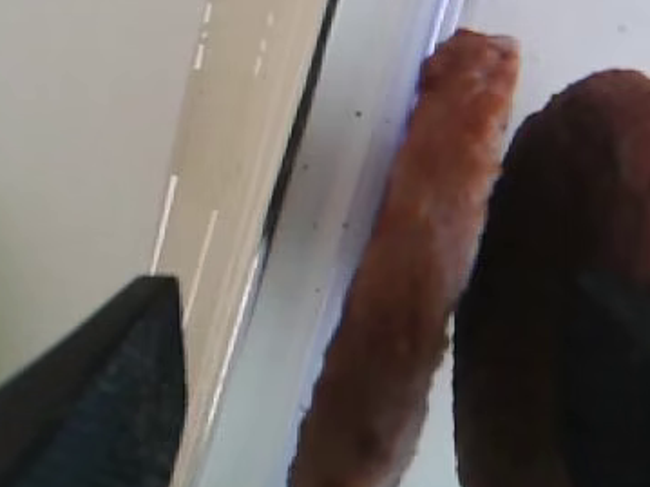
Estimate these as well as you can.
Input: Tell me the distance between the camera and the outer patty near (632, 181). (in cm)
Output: About 12.5 centimeters
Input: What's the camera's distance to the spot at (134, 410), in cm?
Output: About 10.4 centimeters
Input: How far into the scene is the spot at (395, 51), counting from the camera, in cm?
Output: About 19.9 centimeters
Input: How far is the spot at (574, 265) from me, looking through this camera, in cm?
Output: About 13.4 centimeters
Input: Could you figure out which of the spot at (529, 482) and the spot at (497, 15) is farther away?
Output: The spot at (497, 15)
